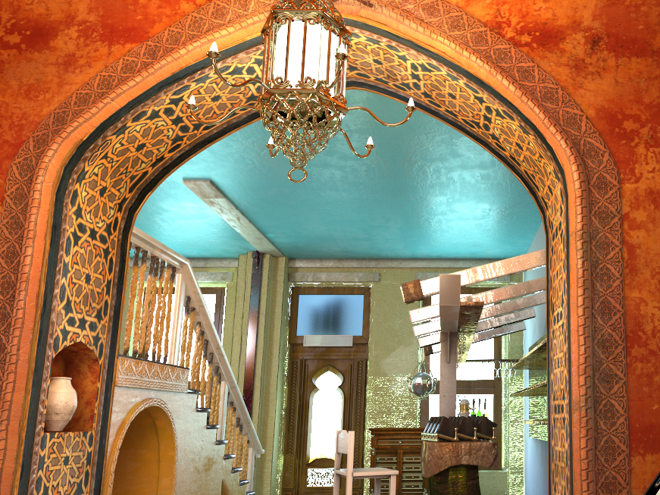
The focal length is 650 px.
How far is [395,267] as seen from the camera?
12369 millimetres

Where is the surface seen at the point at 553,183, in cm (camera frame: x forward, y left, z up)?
(479, -169, 50)

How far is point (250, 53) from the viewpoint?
207 inches

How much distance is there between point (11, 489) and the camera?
4.48 metres

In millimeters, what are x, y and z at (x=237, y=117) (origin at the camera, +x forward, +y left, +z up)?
(5969, 781, 1109)

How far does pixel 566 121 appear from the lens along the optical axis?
14.6 ft

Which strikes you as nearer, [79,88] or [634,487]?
[634,487]

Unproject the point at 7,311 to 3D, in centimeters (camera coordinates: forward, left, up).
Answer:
(477, 207, -44)

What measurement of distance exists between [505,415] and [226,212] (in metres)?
6.08

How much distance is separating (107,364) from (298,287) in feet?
23.6

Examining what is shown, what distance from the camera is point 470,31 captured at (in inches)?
186

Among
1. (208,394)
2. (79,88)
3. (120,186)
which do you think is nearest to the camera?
(79,88)

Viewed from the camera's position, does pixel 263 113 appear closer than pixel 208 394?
Yes

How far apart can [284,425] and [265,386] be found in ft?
2.98

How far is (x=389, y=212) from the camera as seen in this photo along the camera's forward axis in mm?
9667

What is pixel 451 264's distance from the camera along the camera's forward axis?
12.1m

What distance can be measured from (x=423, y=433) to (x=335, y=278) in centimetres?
684

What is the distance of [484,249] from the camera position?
11.4 metres

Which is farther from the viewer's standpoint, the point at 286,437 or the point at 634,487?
the point at 286,437

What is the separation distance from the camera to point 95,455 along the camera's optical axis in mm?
5431

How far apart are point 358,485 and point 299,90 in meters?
9.51

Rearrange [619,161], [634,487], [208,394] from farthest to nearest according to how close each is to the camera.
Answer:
[208,394] > [619,161] > [634,487]

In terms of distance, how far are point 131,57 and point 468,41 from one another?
2.40m
